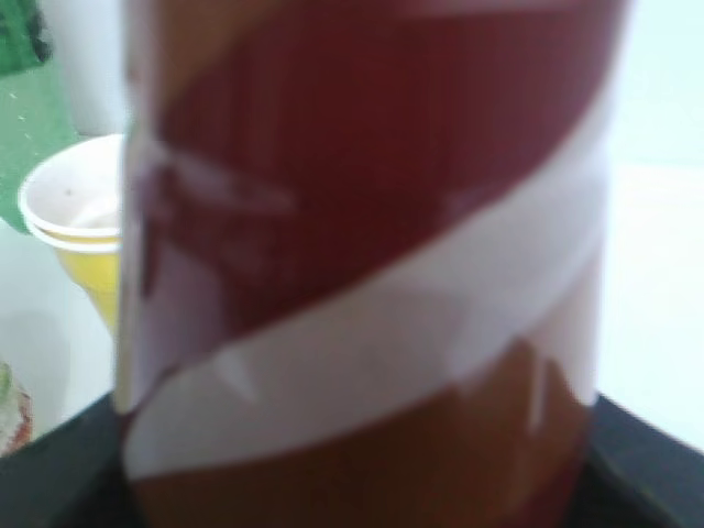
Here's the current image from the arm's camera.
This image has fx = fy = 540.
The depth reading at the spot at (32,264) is 29.1 cm.
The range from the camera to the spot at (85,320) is 25.8 cm.
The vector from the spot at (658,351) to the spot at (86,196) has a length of 25.7 cm.
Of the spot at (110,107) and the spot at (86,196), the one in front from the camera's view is the spot at (86,196).
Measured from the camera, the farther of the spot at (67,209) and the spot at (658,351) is the spot at (658,351).
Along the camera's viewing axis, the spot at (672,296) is 27.2 cm out.
